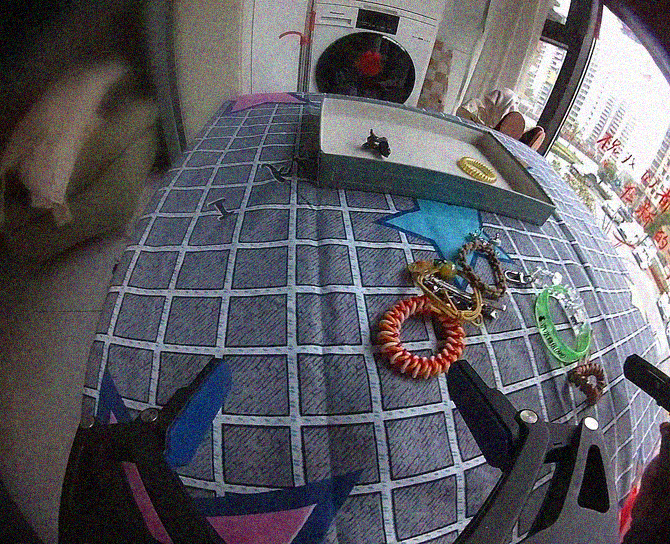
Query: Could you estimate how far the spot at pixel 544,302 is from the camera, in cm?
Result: ~16.9 centimetres.
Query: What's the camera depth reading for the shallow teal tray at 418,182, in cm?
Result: ~21.4 centimetres.
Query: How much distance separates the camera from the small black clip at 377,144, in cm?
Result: ~25.7 centimetres.
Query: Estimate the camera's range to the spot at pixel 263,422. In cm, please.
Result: ~11.7 centimetres.
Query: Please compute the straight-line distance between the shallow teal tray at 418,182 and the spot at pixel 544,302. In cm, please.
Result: ~15.6 centimetres.
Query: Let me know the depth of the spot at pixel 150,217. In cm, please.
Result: ~18.2 centimetres.
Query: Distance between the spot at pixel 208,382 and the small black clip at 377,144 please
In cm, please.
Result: ~27.7 centimetres.
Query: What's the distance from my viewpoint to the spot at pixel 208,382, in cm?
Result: ~8.6 centimetres.
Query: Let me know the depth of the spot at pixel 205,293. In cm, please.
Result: ~15.3 centimetres.
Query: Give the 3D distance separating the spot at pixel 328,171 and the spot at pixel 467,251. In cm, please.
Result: ~13.3 centimetres.
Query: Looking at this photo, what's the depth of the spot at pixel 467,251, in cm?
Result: ~18.8 centimetres.
